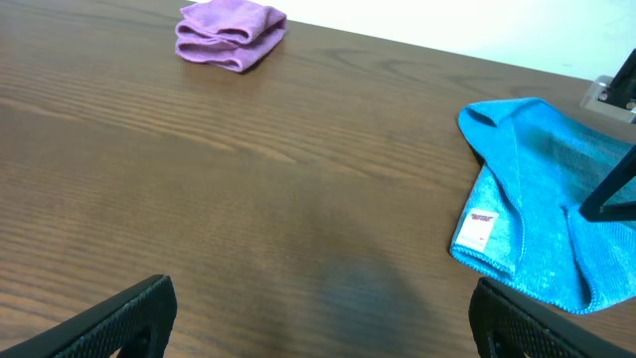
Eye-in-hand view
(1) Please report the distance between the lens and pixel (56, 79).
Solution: It's about 36.0 centimeters away.
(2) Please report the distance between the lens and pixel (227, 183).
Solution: It's about 29.2 centimeters away.
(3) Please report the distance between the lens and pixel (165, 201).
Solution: It's about 26.9 centimeters away.
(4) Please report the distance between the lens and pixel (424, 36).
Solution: It's about 56.9 centimeters away.
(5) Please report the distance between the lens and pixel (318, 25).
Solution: It's about 56.9 centimeters away.
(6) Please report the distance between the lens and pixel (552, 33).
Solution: It's about 54.2 centimeters away.
